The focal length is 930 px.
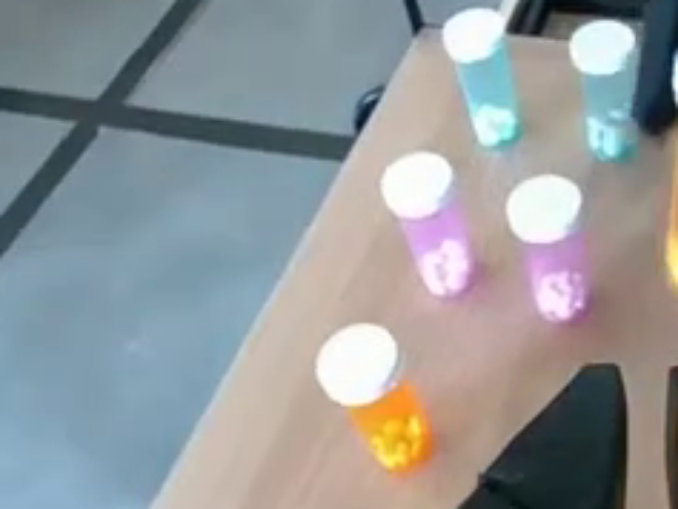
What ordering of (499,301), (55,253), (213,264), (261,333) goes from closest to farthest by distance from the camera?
1. (499,301)
2. (261,333)
3. (213,264)
4. (55,253)

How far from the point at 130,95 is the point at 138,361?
0.718m

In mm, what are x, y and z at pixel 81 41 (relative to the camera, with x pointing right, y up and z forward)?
(-578, 498, 2370)

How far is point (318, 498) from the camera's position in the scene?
34.3cm

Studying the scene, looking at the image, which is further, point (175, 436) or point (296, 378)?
point (175, 436)

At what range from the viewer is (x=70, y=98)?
7.358 feet

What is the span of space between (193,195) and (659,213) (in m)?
1.616

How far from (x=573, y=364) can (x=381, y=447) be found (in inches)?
3.06

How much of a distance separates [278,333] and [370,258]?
49 mm

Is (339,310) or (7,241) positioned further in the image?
(7,241)

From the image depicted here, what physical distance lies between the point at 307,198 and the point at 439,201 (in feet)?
4.924

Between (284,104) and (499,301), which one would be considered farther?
(284,104)

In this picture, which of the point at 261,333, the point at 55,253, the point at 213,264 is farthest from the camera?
the point at 55,253

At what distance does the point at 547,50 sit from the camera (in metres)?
0.455

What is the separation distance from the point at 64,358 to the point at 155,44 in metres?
0.844

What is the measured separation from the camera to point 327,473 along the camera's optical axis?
0.347 meters

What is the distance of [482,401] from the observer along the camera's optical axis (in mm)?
345

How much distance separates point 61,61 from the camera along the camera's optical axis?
2340mm

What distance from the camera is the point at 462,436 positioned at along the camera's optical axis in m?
0.339

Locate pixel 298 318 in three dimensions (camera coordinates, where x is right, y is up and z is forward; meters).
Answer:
(-0.014, -0.027, 0.398)

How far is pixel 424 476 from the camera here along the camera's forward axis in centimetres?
33.5

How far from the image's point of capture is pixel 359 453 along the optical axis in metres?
0.349

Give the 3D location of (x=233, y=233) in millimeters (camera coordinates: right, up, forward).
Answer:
(-186, 40, 1840)
